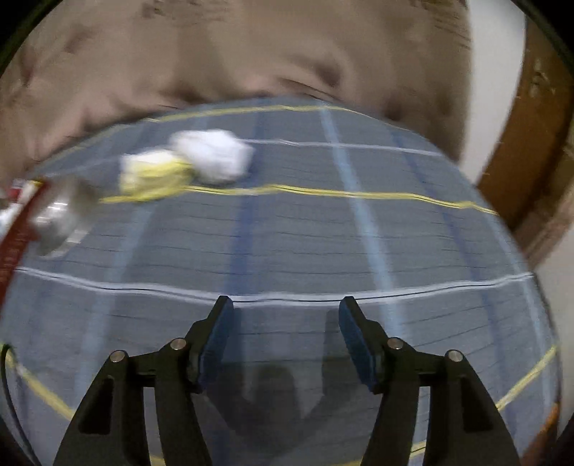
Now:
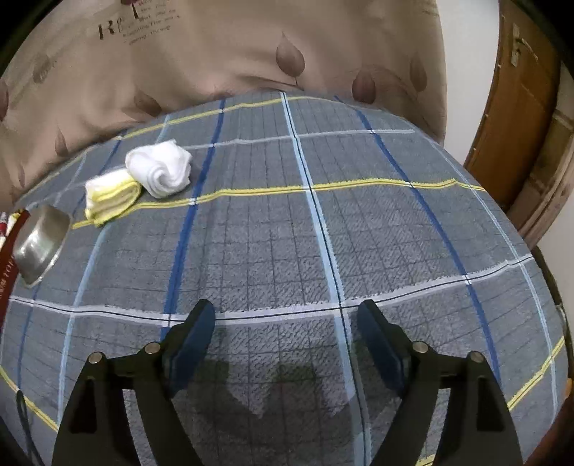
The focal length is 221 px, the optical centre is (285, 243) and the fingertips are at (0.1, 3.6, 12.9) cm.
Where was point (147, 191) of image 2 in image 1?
[199, 176]
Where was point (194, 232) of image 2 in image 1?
[252, 220]
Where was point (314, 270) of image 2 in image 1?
[365, 264]
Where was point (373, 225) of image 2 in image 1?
[409, 233]
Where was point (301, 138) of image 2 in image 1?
[344, 148]
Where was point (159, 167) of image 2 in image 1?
[218, 154]
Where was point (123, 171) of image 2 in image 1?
[168, 152]
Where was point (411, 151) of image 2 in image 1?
[437, 173]
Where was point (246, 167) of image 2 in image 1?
[295, 167]
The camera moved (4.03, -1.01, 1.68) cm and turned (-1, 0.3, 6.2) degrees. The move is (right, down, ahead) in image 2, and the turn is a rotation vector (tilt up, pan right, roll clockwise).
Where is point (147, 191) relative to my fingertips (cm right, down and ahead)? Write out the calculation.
In image 1: (199, 176)
Lens distortion: too large to triangulate
Estimated depth ~ 19.9 cm
Right of the camera ~ -14.9 cm
Down from the camera ~ -5.6 cm
From the fingertips = (right, down, depth) - fingertips = (-14.9, -5.6, 19.9) - (0.1, 3.6, 12.9) = (-15.0, -9.2, 7.0) cm
Between the fingers? no
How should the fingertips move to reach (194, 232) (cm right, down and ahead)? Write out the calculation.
In image 1: (252, 220)
Lens distortion: too large to triangulate
Estimated depth ~ 16.1 cm
Right of the camera ~ -7.1 cm
Down from the camera ~ -0.9 cm
From the fingertips = (right, down, depth) - fingertips = (-7.1, -0.9, 16.1) - (0.1, 3.6, 12.9) = (-7.2, -4.5, 3.2) cm
Between the fingers? no
